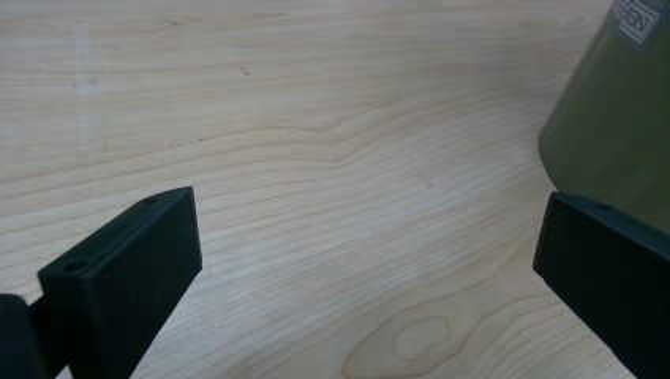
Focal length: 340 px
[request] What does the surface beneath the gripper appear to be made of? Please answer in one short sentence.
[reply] The surface appears to be made of wood or a wood-effect laminate.
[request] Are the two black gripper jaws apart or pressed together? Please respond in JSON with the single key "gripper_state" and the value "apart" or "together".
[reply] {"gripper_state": "apart"}
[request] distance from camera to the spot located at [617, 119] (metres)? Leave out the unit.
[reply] 0.152
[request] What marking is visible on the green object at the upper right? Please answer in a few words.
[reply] A grey label with white markings
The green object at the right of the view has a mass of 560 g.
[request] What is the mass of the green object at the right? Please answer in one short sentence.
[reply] The green object has a mass of 560 g.
